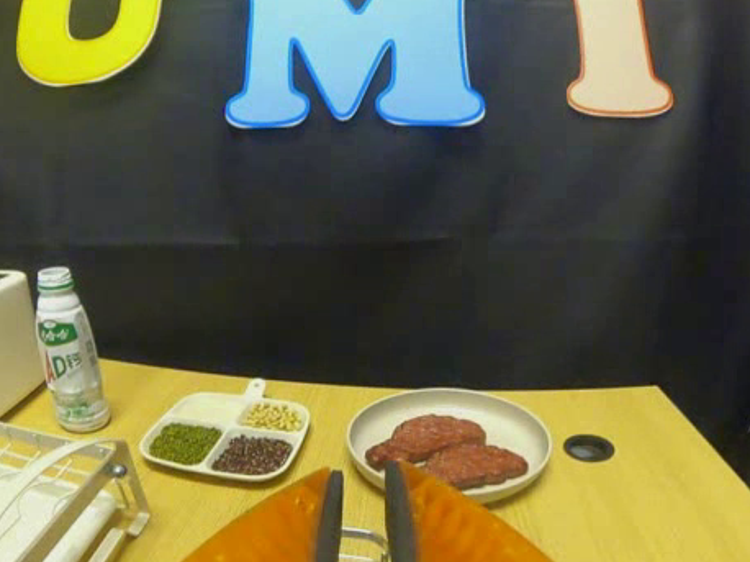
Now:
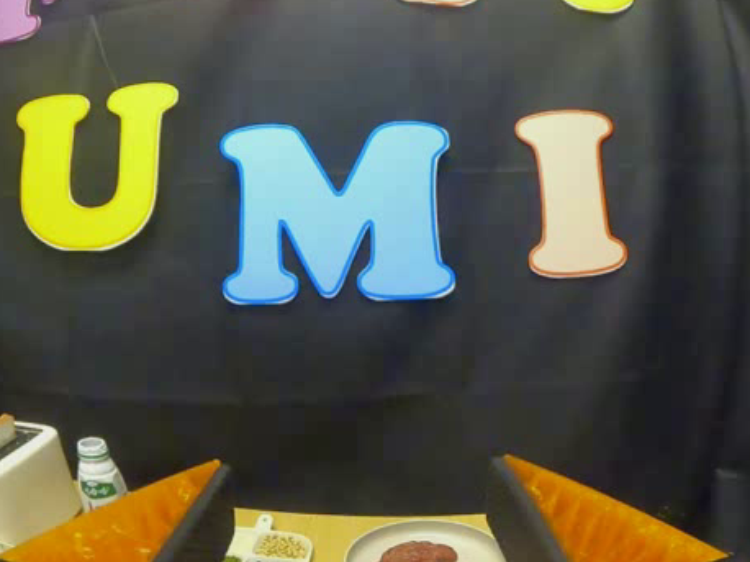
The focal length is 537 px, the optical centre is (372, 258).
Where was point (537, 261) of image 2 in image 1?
[575, 96]
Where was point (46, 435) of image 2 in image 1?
[12, 278]
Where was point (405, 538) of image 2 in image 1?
[423, 411]
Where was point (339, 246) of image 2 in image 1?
[356, 65]
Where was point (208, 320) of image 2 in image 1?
[208, 150]
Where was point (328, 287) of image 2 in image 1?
[343, 108]
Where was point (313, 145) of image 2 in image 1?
out of view
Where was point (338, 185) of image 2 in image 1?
[356, 4]
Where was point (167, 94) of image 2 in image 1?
out of view
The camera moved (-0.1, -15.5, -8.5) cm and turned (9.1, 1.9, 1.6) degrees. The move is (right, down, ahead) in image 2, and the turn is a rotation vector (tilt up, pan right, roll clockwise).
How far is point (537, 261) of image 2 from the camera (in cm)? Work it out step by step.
Same point in image 1: (575, 96)
Lens distortion: too large to triangulate
Estimated depth ≈ 80.3 cm
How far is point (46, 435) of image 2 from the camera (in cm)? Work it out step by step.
Same point in image 1: (12, 278)
Lens distortion: too large to triangulate
Estimated depth ≈ 59.3 cm
